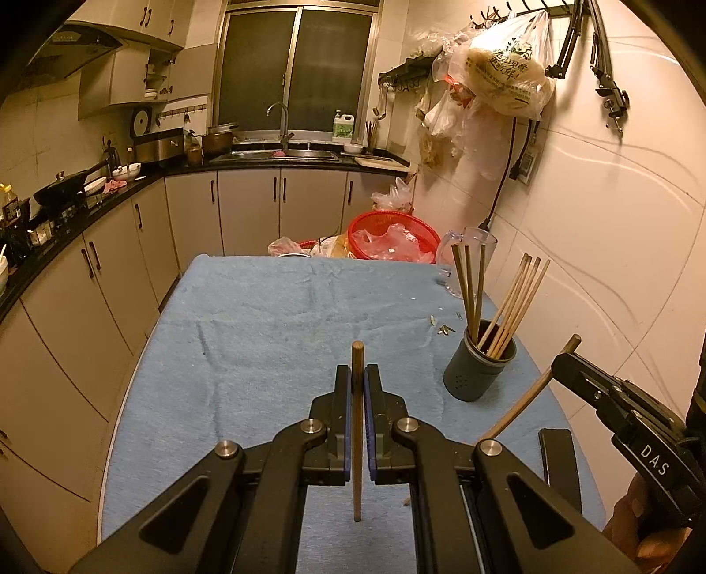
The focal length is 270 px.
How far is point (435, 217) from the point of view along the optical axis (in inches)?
43.58

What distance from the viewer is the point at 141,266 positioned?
107.8cm

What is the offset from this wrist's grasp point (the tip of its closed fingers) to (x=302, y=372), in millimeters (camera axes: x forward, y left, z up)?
(241, 71, -64)

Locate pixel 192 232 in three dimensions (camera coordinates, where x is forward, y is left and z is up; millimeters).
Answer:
(1432, 996, 438)

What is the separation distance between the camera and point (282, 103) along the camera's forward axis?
4.871 ft

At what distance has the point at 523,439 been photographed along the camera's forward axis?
31.1cm

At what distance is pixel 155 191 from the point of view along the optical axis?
110.1cm

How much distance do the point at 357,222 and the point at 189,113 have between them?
166.2 cm

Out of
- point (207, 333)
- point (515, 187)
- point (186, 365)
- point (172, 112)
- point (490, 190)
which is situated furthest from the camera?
point (172, 112)

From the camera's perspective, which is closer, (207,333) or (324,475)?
(324,475)

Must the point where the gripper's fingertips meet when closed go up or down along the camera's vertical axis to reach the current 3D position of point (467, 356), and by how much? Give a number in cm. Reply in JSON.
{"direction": "down", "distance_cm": 3.5}

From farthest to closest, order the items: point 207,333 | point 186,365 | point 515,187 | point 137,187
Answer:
point 137,187 → point 515,187 → point 207,333 → point 186,365

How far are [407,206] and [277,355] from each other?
3.776 feet

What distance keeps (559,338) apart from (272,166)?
4.772ft

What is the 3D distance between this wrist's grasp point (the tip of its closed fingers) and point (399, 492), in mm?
225

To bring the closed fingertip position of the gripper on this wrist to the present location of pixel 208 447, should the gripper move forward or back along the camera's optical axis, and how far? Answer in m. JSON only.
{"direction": "forward", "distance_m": 0.126}

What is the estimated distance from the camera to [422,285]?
0.596 meters

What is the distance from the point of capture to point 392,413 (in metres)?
0.087

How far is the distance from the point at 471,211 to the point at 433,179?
0.351m

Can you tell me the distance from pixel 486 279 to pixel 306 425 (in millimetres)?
824

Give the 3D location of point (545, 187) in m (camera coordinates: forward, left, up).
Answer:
(0.492, -0.471, 0.282)

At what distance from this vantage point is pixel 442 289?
599 millimetres

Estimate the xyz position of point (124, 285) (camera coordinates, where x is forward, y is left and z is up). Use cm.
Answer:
(92.8, 106.7, 8.2)

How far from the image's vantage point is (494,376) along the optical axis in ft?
1.081

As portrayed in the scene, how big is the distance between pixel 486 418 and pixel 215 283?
21.46 inches

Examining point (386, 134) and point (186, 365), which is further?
point (386, 134)

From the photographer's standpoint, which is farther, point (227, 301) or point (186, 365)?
point (227, 301)
